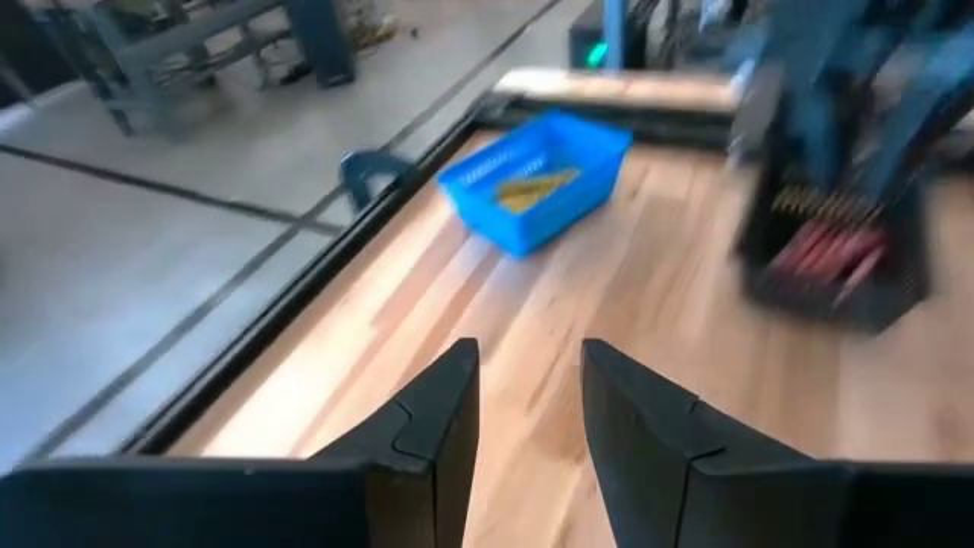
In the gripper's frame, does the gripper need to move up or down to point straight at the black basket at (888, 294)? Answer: down
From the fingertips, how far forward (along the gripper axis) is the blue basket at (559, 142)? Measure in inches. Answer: 17.5
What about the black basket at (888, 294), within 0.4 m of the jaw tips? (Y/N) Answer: Y
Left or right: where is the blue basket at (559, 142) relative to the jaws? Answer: right
